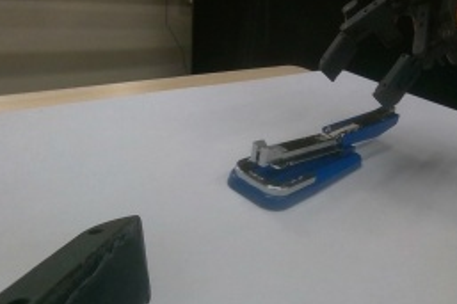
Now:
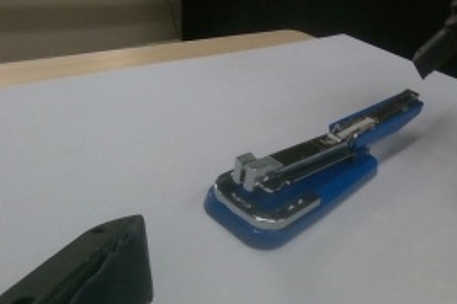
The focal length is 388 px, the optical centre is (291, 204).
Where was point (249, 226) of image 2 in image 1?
[262, 193]
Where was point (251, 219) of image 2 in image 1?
[264, 188]
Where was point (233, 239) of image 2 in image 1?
[250, 203]
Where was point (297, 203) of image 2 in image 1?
[299, 178]
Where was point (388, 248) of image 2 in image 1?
[368, 214]
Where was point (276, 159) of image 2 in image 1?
[282, 146]
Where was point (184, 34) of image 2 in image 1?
[193, 70]
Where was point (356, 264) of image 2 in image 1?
[343, 222]
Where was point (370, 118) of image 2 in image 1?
[355, 124]
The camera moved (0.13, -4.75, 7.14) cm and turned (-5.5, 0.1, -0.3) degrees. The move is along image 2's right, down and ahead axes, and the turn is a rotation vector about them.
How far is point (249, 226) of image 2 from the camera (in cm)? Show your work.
Match in image 1: (262, 193)
Lens distortion: small
Corrected for the turn = (262, 193) rotated by (5.5, -0.1, 0.3) degrees = (261, 155)
Parallax in y = 155 - 226 = -71 px
Pixels from centre = 155 - 204 = -49 px
Depth = (focal length * move down - pixels from centre * move ahead) / parallax = (388 * (-4.75) - (-49) * 7.14) / (-71) = (-1843 - (-349.86)) / (-71) = -1493.14 / (-71) = 21.0 cm
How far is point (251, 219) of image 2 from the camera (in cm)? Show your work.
Match in image 1: (264, 188)
Lens distortion: small
Corrected for the turn = (264, 188) rotated by (5.5, -0.1, 0.3) degrees = (263, 150)
Parallax in y = 150 - 219 = -69 px
Pixels from centre = 150 - 204 = -54 px
Depth = (focal length * move down - pixels from centre * move ahead) / parallax = (388 * (-4.75) - (-54) * 7.14) / (-69) = (-1843 - (-385.56)) / (-69) = -1457.44 / (-69) = 21.1 cm
